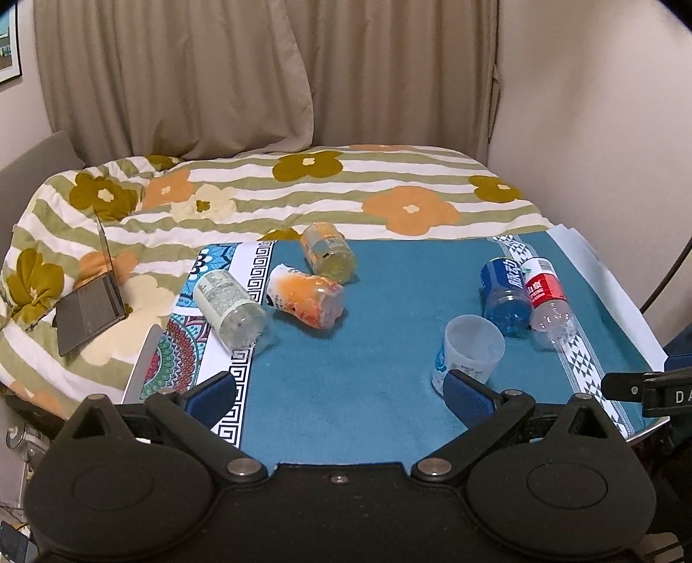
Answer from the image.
Distance from the point at column 474, row 470 to the point at column 283, row 343, in cm? No need to be exact.
34 centimeters

The point at column 316, row 234 is how far from the point at column 239, row 218, in cm? No need to be exact.
Estimated: 61 centimeters.

Determine whether the point at column 316, row 234 is located at a distance greater than 80 centimeters from the camera.
no

Identify the one closer to the camera: the point at column 384, row 195 or the point at column 474, row 470.
The point at column 474, row 470 is in front.

Is the point at column 239, row 218 more in the foreground than the point at column 462, row 340?
no

Kindly provide the distance between the point at column 462, row 340 and the point at column 384, row 195. Use cm. No need to be exact.
I'd say 79 centimeters.

Which lies at the greater depth: the point at column 283, row 343 or the point at column 293, row 178?
Looks like the point at column 293, row 178.

